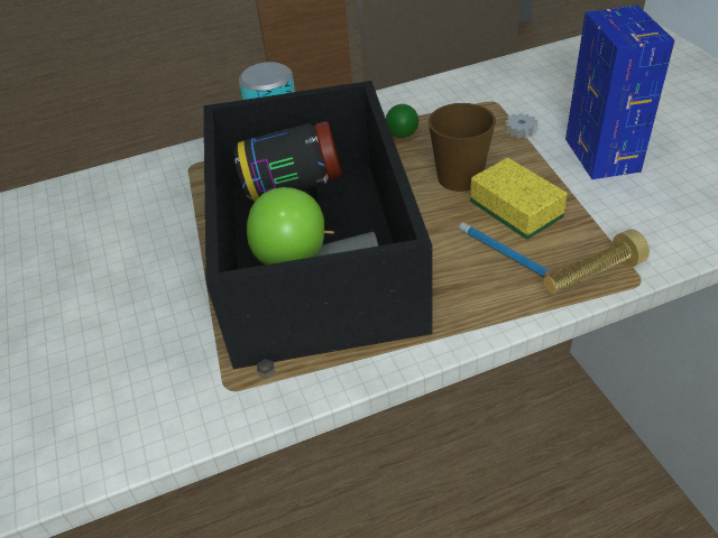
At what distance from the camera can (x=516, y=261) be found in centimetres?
76.7

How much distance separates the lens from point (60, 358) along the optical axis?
0.717 metres

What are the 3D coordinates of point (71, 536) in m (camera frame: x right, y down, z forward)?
(-0.622, 0.578, 1.521)

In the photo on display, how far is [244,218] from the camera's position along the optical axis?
0.853 metres

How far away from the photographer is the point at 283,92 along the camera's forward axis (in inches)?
33.58

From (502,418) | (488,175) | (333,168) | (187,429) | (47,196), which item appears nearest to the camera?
(187,429)

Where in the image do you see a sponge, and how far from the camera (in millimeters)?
(517, 197), 790 millimeters

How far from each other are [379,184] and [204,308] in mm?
252

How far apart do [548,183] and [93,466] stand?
55.8 centimetres

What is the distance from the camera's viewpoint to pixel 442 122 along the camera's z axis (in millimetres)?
859

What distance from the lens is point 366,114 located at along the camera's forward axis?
2.796 feet

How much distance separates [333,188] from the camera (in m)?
0.881

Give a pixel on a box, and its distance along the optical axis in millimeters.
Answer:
(617, 90), 778 millimeters

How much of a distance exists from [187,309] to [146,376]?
0.090m

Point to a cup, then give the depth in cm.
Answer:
(460, 152), 81.4 cm

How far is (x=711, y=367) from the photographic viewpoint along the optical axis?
4.201 ft

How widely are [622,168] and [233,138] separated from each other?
472mm

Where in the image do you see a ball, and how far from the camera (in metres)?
(402, 120), 0.923 metres

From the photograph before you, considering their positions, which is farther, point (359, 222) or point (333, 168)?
point (359, 222)

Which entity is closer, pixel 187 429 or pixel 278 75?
pixel 187 429

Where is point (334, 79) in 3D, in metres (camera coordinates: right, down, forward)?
(-0.078, -0.617, 2.285)
